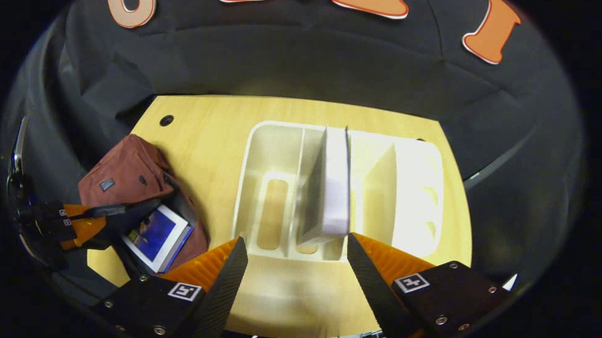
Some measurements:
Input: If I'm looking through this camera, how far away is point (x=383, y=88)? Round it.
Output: 19 inches
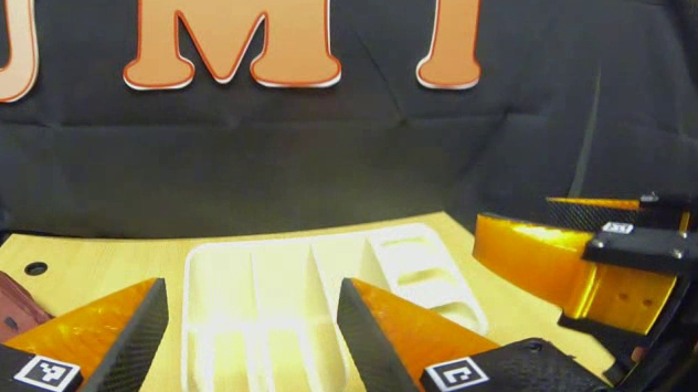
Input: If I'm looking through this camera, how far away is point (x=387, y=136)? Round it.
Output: 28 inches
